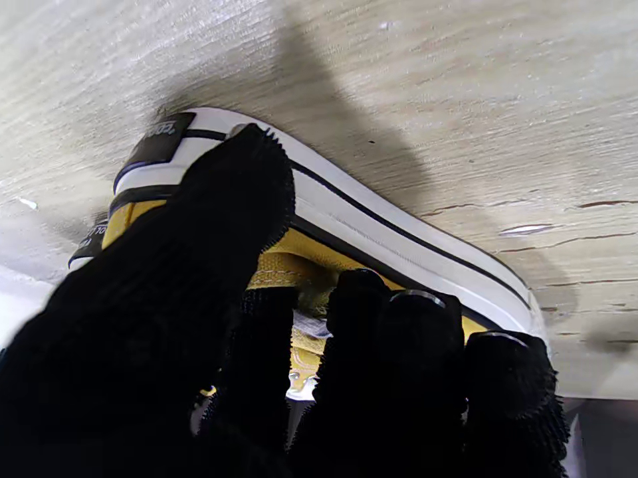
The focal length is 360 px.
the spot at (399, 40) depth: 0.083 meters.
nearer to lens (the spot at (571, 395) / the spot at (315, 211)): The spot at (315, 211).
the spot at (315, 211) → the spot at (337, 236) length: 0.012 meters.
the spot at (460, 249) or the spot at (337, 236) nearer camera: The spot at (337, 236).
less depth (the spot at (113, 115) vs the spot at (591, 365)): The spot at (113, 115).
